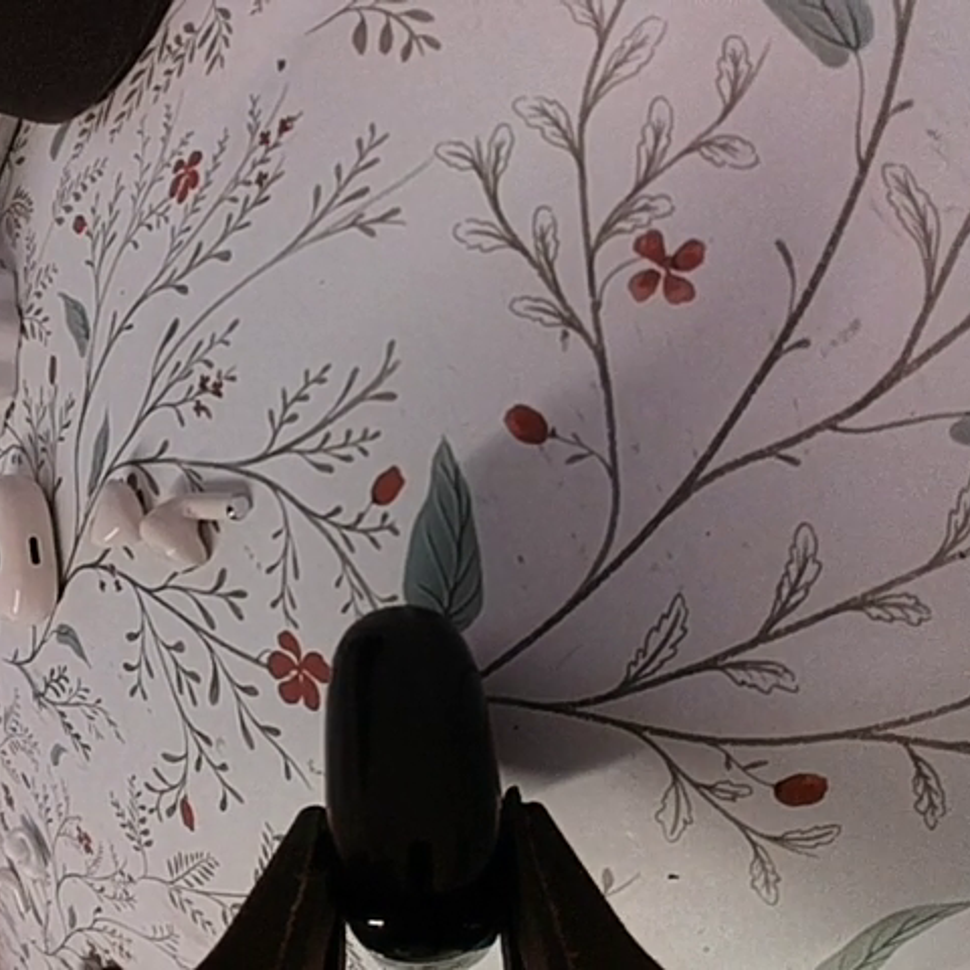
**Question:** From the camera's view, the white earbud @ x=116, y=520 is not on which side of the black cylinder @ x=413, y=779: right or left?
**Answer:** right

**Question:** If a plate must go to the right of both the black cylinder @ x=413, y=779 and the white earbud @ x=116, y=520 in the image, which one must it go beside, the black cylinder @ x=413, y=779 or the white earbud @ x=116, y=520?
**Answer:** the black cylinder

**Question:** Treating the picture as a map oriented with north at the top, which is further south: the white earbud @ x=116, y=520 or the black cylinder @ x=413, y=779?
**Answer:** the black cylinder

